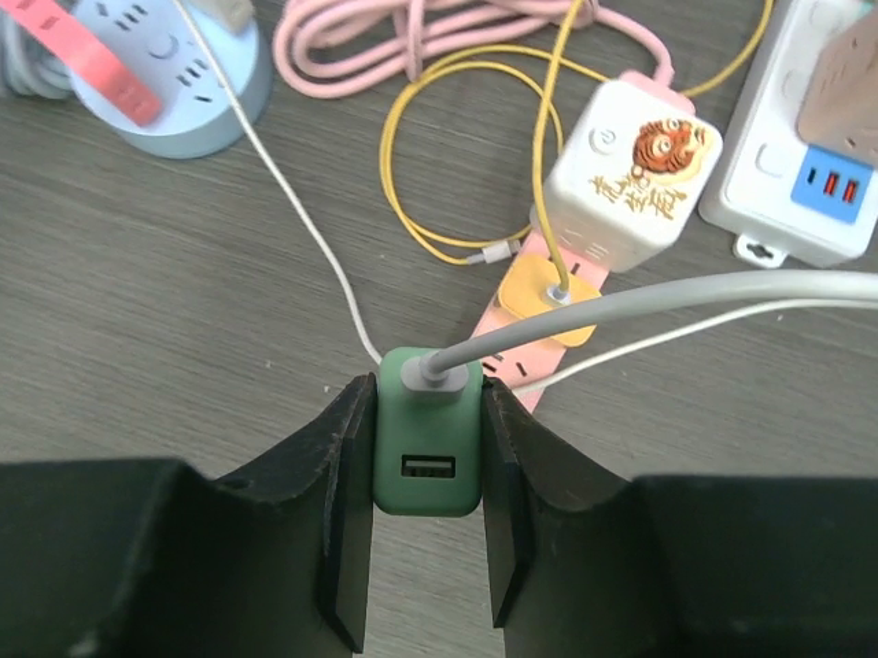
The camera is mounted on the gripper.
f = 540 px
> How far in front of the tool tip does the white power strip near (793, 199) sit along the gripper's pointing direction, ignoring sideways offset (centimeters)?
13.7 centimeters
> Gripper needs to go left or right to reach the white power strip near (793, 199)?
right
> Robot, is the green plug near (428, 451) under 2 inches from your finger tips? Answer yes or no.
yes
